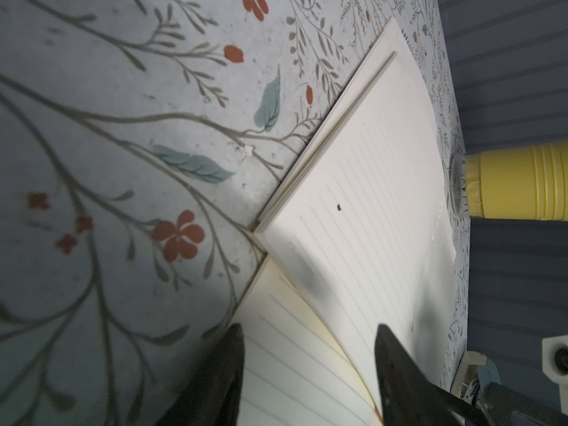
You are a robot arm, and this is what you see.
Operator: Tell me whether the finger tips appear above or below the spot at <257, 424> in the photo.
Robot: above
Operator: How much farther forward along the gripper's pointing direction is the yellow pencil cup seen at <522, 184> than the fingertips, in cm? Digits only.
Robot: 29.6
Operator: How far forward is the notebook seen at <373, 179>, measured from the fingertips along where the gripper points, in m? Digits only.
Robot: 0.095
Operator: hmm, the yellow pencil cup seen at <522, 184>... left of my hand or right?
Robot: right
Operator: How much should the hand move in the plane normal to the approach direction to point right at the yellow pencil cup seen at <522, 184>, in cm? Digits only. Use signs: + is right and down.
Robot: (31.9, 8.9)
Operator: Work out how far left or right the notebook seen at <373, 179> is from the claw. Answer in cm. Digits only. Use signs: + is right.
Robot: 4.2
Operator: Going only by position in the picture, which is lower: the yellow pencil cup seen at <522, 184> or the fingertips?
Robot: the fingertips
